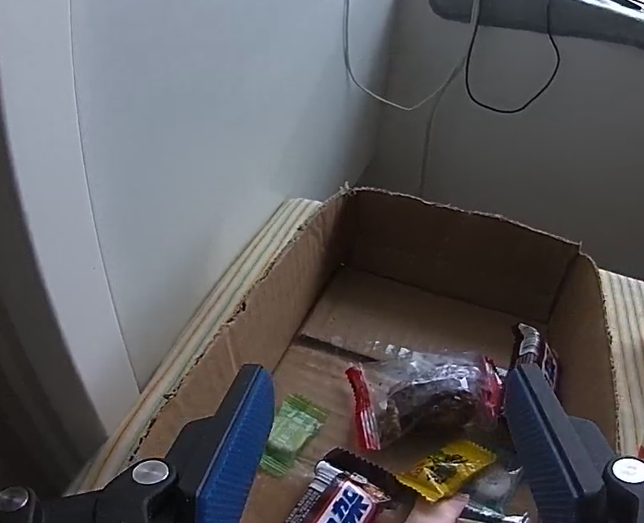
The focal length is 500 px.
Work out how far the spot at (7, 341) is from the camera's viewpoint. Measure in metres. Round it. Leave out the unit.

0.21

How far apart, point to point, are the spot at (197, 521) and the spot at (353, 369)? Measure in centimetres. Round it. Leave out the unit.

20

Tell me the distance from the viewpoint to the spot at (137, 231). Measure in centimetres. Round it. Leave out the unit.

24

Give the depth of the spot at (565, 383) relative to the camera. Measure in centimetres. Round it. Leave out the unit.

25

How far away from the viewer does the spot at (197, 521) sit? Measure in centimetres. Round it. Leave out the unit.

7

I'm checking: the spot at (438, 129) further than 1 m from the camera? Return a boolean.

False

